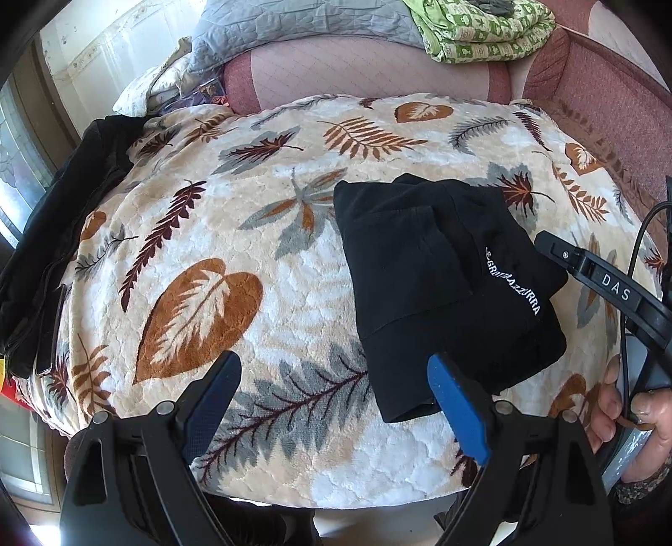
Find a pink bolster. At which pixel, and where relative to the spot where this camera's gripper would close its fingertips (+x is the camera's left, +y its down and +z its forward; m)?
(370, 67), offset (-0.086, -0.549, 0.330)

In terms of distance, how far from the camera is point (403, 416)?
0.15m

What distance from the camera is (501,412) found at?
6.5cm

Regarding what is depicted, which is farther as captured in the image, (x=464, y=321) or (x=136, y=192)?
(x=136, y=192)

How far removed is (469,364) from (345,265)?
0.446 ft

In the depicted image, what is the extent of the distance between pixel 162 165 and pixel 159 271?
25.2 centimetres

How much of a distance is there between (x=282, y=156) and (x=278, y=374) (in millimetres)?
313

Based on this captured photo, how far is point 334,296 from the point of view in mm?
214

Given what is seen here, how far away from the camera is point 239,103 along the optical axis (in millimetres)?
527

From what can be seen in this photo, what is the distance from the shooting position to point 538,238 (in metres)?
0.16

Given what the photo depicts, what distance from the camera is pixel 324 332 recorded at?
0.645ft

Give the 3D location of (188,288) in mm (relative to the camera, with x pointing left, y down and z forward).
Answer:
(149, 7, 234)

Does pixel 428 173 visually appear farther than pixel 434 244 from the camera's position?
Yes

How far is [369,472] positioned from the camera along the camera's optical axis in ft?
0.47

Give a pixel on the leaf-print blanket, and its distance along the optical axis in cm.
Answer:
[235, 235], 27.0 cm

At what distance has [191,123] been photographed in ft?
1.59

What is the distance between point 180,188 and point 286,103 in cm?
37.6

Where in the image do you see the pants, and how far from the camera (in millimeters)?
(445, 290), 153 millimeters

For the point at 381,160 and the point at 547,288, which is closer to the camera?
the point at 547,288

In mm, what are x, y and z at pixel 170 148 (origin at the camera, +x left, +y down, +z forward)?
(376, -304, 446)
